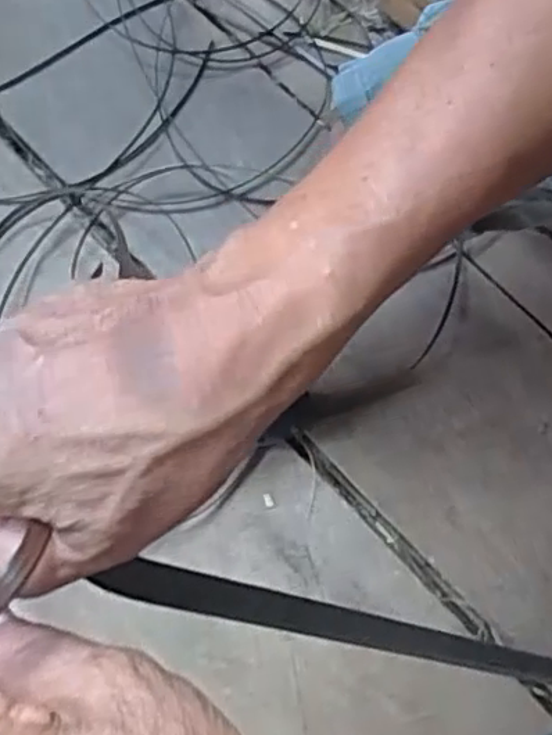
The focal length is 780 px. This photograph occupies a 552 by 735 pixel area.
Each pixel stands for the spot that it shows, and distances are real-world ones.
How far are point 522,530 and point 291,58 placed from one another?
57.3 cm

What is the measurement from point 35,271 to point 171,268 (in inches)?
6.04

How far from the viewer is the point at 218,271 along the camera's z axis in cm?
24.6

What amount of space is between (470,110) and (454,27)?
3.7cm

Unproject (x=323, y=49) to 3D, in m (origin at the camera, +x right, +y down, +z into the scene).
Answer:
(0.057, -0.381, 0.883)

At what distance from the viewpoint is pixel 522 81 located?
241mm

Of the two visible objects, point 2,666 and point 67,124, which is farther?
point 67,124

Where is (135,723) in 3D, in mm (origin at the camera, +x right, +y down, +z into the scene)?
(-34, 86, 226)

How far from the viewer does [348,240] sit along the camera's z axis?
9.27 inches

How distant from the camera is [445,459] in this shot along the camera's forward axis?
83.4cm

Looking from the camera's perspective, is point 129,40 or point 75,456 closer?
point 75,456

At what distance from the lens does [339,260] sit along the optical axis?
0.234 meters

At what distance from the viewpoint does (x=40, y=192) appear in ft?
2.936

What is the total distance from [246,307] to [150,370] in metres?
0.032

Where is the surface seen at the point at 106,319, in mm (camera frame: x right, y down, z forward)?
(-51, -16, 245)

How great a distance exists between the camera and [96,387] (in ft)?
0.760

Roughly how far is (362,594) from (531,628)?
0.548ft

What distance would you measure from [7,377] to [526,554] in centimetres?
69.2

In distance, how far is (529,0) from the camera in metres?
0.240

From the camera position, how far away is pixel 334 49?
88.6cm
